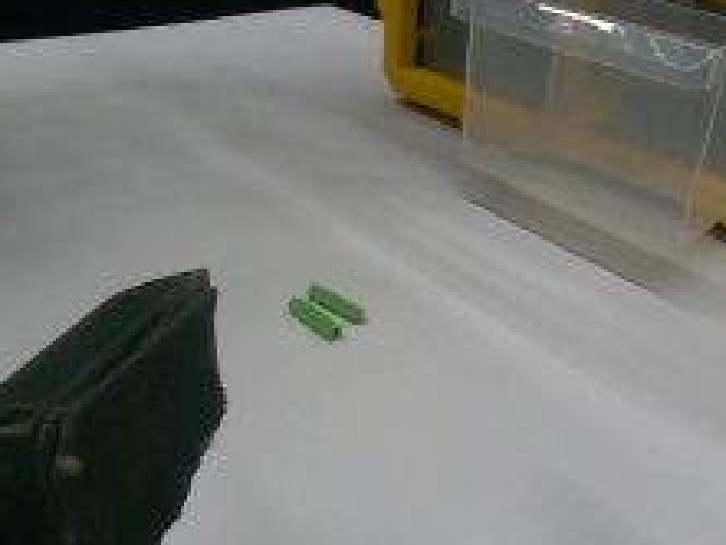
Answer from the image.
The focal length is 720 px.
Query: Where along the depth axis is the point at column 563, row 244, counting from the camera in cm? A rough figure will do. Use a full sentence.
Result: The estimated depth of the point at column 563, row 244 from the camera is 32cm.
Query: Where along the depth axis is the drawer at column 609, row 87, counting from the camera in cm? A rough figure will do. Use a full sentence.
Result: The estimated depth of the drawer at column 609, row 87 from the camera is 25cm.
Query: Where along the depth axis is the point at column 280, row 57, counting from the camera in cm? A rough figure will do. Use a full sentence.
Result: The estimated depth of the point at column 280, row 57 from the camera is 55cm.
Query: Where along the depth axis is the point at column 691, row 503, counting from the camera in cm? A rough figure will do. Use a full sentence.
Result: The estimated depth of the point at column 691, row 503 from the camera is 19cm.
Query: Where along the depth axis is the point at column 162, row 218, counting from the camera in cm? A rough figure will do. Use a full sentence.
Result: The estimated depth of the point at column 162, row 218 from the camera is 33cm.
Query: Where along the depth axis is the point at column 550, row 471, counting from the camera in cm? A rough figure will do. Use a full sentence.
Result: The estimated depth of the point at column 550, row 471 from the camera is 20cm.
Query: camera to the point at column 665, row 116 distance pls
Give it in cm. A rough figure will do. Use a full sentence.
Result: The distance between the camera and the point at column 665, row 116 comes out to 24cm.
Query: Based on this photo, what's the distance between the point at column 550, row 471 and the drawer at column 609, row 87 in cm? A rough figure will do. Use a full sentence.
Result: Taking depth into account, the point at column 550, row 471 and the drawer at column 609, row 87 are 14cm apart.
